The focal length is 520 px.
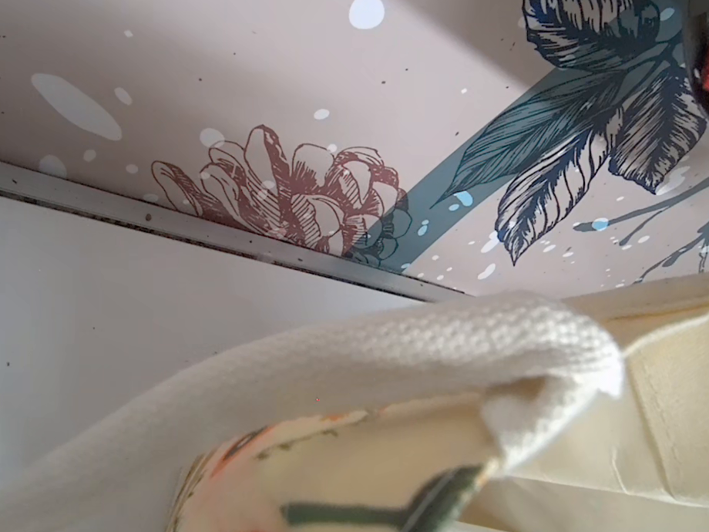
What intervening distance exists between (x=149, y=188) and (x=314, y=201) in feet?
0.47

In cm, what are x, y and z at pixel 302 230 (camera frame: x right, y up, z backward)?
(-5.3, 3.2, -50.6)

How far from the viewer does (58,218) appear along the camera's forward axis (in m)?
0.35

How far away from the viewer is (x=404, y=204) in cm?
50.6

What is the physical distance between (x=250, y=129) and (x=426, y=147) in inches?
5.90

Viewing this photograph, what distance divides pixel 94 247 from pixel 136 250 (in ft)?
0.10

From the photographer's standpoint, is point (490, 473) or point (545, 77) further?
point (545, 77)

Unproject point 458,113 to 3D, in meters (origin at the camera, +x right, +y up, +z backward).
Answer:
(0.080, 0.112, -0.419)

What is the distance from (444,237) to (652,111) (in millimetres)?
214

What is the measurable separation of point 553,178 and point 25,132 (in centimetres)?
45.3

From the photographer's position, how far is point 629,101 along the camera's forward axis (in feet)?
1.46

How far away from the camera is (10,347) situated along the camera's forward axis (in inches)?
11.70

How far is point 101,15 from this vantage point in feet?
0.96

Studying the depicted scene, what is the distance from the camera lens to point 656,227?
638mm

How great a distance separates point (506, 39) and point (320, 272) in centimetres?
25.5

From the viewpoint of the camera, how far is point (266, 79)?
1.164 ft

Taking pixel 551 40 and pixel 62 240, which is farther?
pixel 551 40

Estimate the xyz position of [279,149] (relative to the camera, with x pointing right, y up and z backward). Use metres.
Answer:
(-0.061, 0.086, -0.411)

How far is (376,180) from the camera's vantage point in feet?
1.54

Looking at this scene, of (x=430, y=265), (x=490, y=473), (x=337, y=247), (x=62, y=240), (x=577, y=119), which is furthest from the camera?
(x=430, y=265)

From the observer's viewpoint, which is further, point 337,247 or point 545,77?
point 337,247

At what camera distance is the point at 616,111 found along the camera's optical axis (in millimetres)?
452

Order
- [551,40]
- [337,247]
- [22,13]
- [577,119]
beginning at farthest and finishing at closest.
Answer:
[337,247] → [577,119] → [551,40] → [22,13]
